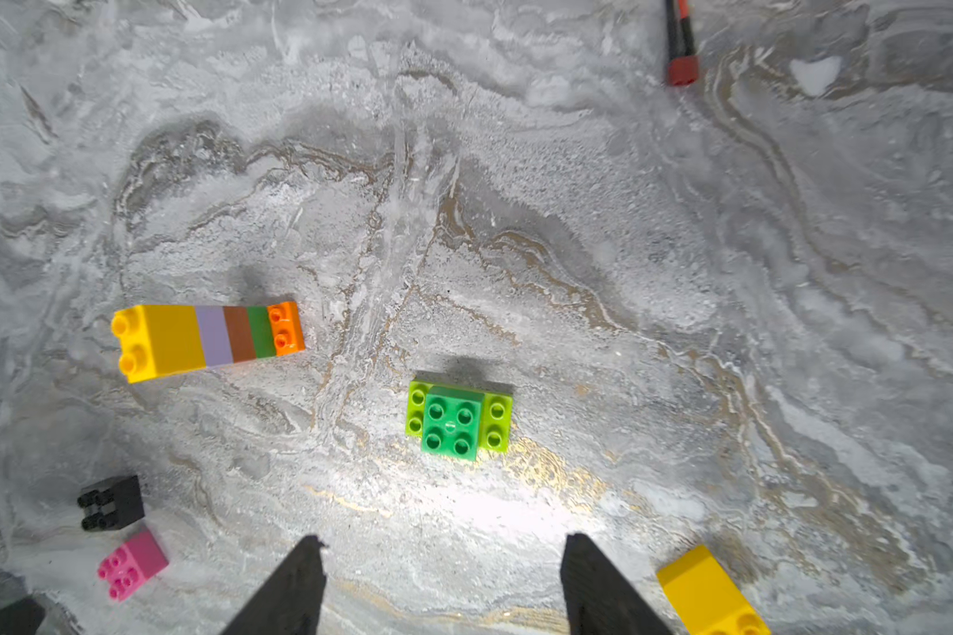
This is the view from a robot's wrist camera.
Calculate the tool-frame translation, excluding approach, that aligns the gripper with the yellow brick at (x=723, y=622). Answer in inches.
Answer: 5.4 in to the right, 4.5 in down
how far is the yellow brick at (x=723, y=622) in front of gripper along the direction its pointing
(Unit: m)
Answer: 0.051 m
